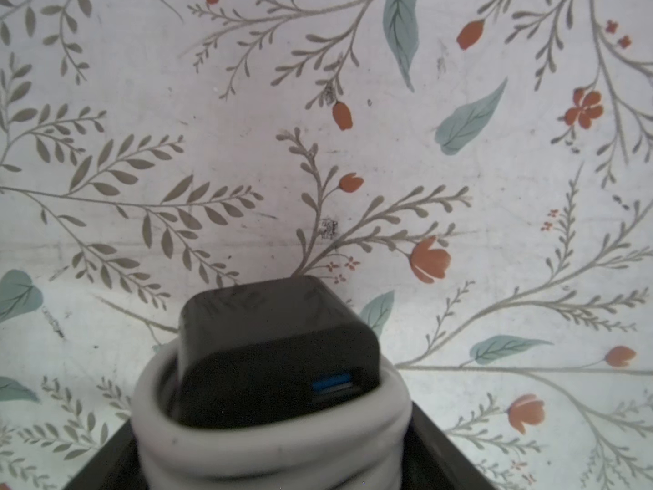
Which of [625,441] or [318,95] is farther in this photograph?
[625,441]

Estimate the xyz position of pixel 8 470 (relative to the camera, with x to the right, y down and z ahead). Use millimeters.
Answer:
(-141, 95, 118)

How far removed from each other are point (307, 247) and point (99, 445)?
0.120 meters

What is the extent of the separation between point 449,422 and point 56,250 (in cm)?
16.9

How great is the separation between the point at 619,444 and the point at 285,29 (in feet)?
0.640

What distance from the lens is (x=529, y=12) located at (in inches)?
4.35

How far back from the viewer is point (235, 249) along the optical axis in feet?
0.367

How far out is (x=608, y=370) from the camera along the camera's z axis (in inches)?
5.25

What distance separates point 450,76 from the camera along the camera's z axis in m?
0.111

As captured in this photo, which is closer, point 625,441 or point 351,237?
point 351,237

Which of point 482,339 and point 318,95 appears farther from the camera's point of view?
point 482,339

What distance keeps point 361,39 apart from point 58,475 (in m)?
0.207

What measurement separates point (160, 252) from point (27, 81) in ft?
0.243

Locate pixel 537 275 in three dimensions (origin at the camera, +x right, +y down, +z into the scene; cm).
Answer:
(7.6, 1.1, 12.5)

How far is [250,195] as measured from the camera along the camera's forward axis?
110mm

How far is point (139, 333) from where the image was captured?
0.371ft

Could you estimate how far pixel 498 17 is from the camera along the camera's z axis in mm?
110

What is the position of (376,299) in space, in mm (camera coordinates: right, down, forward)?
(18, 20, 121)

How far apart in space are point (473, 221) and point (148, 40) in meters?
0.130

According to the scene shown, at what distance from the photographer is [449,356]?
0.127m

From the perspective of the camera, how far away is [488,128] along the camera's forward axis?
115 millimetres
